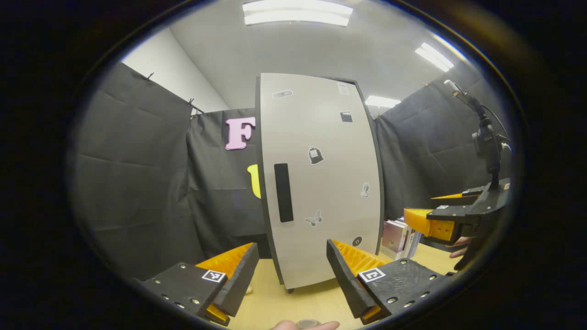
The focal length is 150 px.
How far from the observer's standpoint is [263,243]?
0.837 metres

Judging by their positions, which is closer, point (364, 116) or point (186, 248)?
point (364, 116)

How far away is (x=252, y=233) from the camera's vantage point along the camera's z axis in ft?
2.759

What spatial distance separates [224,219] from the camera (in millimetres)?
823

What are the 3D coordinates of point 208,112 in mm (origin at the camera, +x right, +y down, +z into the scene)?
(-666, -493, 955)

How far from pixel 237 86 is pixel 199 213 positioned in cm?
214.8

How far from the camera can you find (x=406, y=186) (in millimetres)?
946

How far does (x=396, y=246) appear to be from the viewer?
1.037 ft

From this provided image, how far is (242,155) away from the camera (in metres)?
0.958

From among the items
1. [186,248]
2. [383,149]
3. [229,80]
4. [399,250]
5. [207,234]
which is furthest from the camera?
[229,80]

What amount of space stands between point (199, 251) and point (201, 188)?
1.695 feet

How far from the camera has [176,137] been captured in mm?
741

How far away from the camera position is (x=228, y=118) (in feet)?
3.243

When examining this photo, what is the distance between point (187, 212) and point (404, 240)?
1.131 metres

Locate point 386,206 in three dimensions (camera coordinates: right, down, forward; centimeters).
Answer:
(73.3, 34.5, 93.5)

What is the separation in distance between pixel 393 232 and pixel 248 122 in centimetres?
111.3

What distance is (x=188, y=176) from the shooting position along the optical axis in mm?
817

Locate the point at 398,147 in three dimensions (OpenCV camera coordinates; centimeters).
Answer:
(95.7, -20.7, 106.8)

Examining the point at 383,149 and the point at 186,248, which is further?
the point at 383,149

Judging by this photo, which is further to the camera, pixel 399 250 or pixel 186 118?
pixel 186 118

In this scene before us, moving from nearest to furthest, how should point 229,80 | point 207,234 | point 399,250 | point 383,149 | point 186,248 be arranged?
point 399,250, point 186,248, point 207,234, point 383,149, point 229,80

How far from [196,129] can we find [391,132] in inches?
66.21

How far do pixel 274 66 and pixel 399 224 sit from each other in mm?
2282
